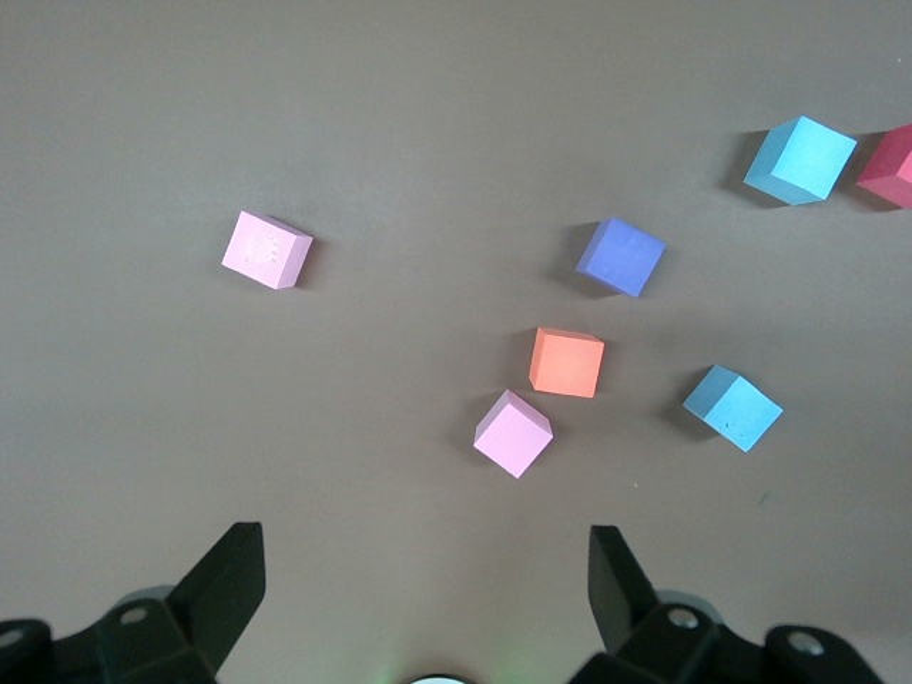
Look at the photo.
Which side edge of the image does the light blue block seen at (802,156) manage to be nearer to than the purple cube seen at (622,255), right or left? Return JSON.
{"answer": "right"}
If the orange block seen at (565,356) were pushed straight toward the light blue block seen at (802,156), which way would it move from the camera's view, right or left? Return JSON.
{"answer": "right"}
